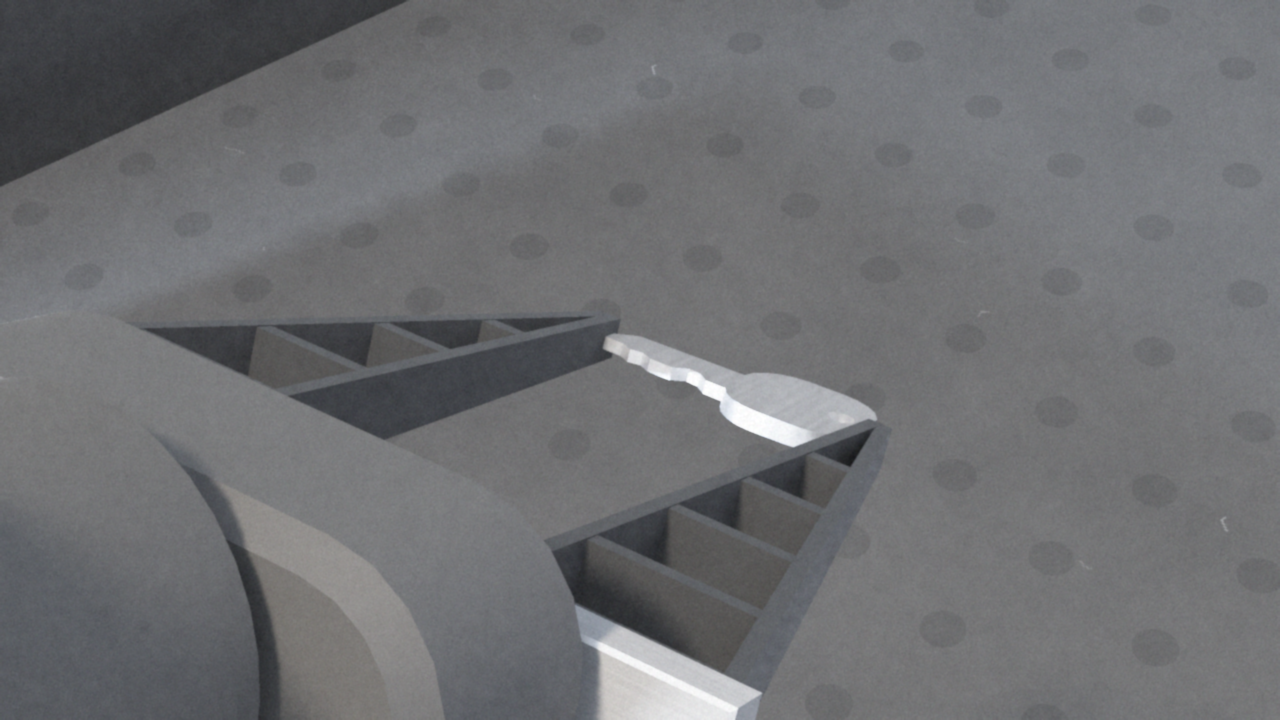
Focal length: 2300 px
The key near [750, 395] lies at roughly 0.322 m from the camera.
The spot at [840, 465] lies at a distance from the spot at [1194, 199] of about 0.475 m.
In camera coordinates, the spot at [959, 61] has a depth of 0.798 m.
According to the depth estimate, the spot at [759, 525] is 0.281 m from the camera.
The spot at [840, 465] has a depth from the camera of 0.296 m.
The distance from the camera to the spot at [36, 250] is 0.753 m.
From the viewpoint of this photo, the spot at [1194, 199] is 0.741 m away.
